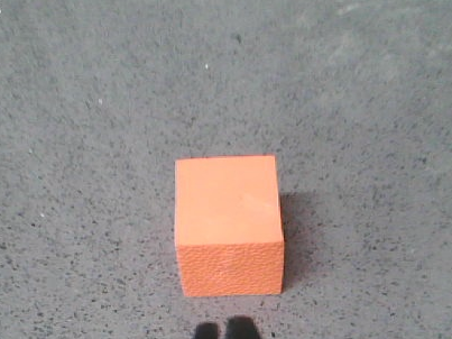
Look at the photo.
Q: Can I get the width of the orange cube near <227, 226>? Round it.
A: About 0.06 m
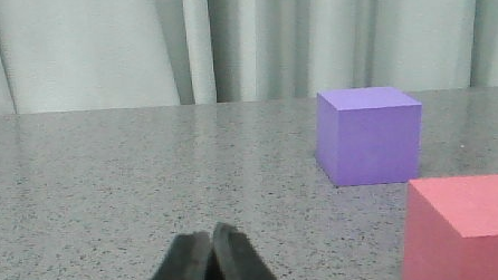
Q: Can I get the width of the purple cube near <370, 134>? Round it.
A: About 0.08 m
